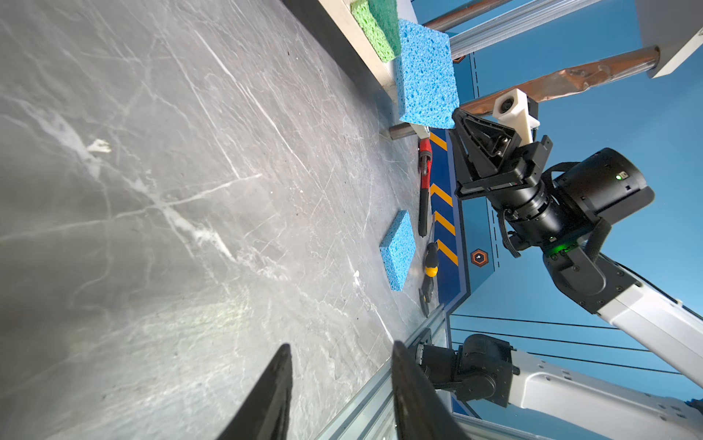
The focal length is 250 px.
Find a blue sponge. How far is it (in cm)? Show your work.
Location: (428, 96)
Opposite edges: (420, 25), (431, 127)
Size in the image = sqrt((431 - 420)^2 + (127 - 25)^2) = 103 px
Physical size ≈ 12.1 cm
Depth = focal length * physical size / size in the image = 250 * 12.1 / 103 = 29.4 cm
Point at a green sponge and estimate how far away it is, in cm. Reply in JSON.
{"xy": [374, 14], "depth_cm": 20.2}
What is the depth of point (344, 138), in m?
0.292
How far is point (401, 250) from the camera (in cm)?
38.3
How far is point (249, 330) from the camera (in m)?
0.163
